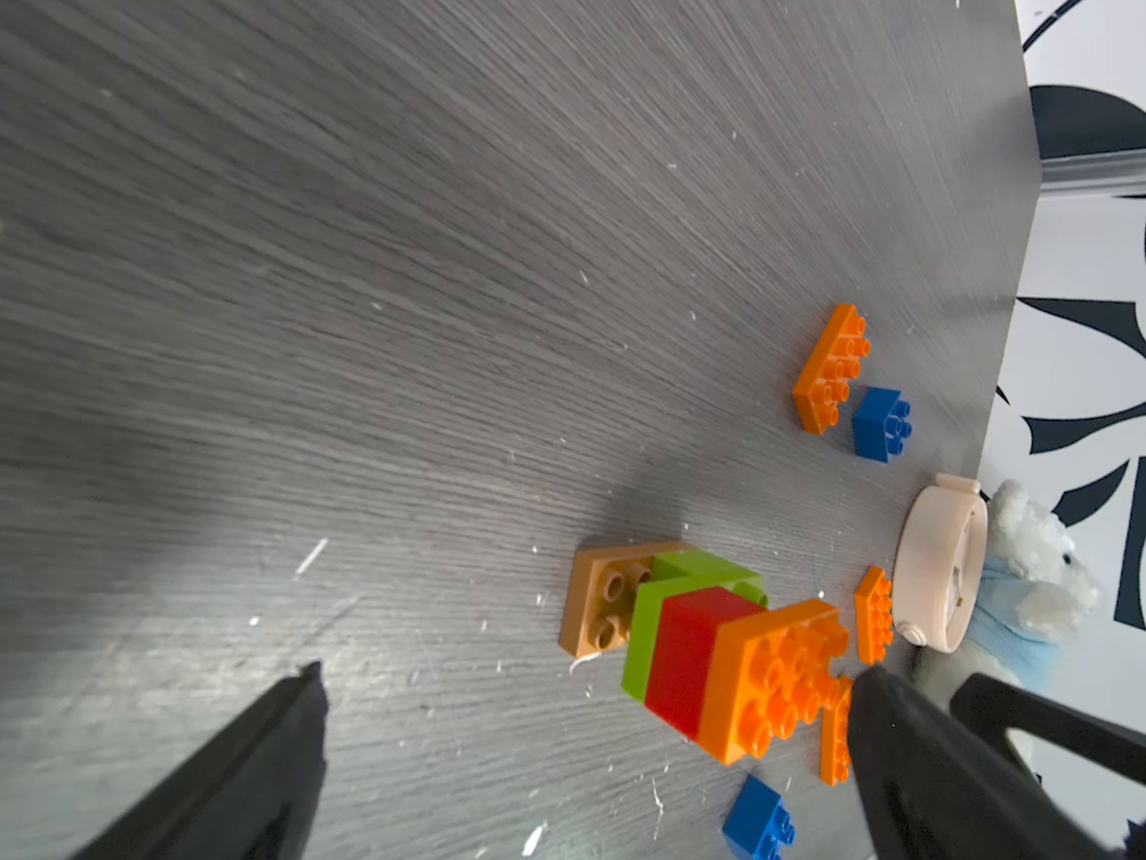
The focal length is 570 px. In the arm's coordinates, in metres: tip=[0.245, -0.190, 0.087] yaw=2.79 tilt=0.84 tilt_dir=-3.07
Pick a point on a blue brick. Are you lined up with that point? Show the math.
Blue brick: pixel (759, 829)
Spot straight below the gripper: (373, 568)
Error right in the image ≈ 0.193 m
Error up in the image ≈ -0.197 m
Image right, in the arm's axes = (cos(yaw), sin(yaw)) = (cos(2.79), sin(2.79)) = (-0.939, 0.344)
Image up, in the arm's axes = (-sin(yaw), cos(yaw)) = (-0.344, -0.939)
Move = error right × image right + error up × image up = 0.193 × (-0.939, 0.344) + (-0.197) × (-0.344, -0.939) = (-0.113, 0.251) m
New position = tip + move = (0.245, -0.190) + (-0.113, 0.251) = (0.132, 0.061) m
Length of the move = √((-0.113)² + 0.251²) = 0.275 m
Lined up (within 0.02 m)? 0.275 ≥ 0.02, so no
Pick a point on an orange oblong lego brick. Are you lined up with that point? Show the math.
Orange oblong lego brick: pixel (820, 392)
Spot straight below the gripper: (373, 568)
Error right in the image ≈ 0.233 m
Error up in the image ≈ 0.017 m
Image right, in the arm's axes = (cos(yaw), sin(yaw)) = (cos(2.79), sin(2.79)) = (-0.939, 0.344)
Image up, in the arm's axes = (-sin(yaw), cos(yaw)) = (-0.344, -0.939)
Move = error right × image right + error up × image up = 0.233 × (-0.939, 0.344) + 0.017 × (-0.344, -0.939) = (-0.225, 0.064) m
New position = tip + move = (0.245, -0.190) + (-0.225, 0.064) = (0.020, -0.126) m
Length of the move = √((-0.225)² + 0.064²) = 0.234 m
Lined up (within 0.02 m)? 0.234 ≥ 0.02, so no
